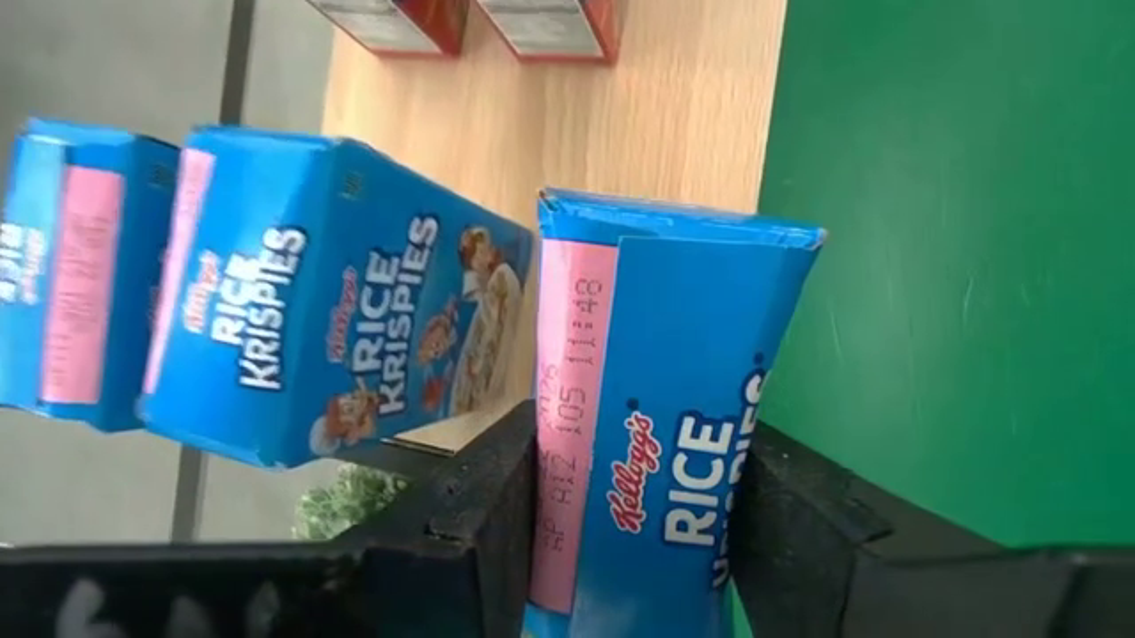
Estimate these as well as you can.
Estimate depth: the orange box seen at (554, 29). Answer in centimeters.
20.2 centimeters
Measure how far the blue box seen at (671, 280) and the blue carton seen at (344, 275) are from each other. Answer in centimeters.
8.5 centimeters
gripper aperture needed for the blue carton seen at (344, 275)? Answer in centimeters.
7.2 centimeters
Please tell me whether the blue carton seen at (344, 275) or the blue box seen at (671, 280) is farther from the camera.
the blue carton
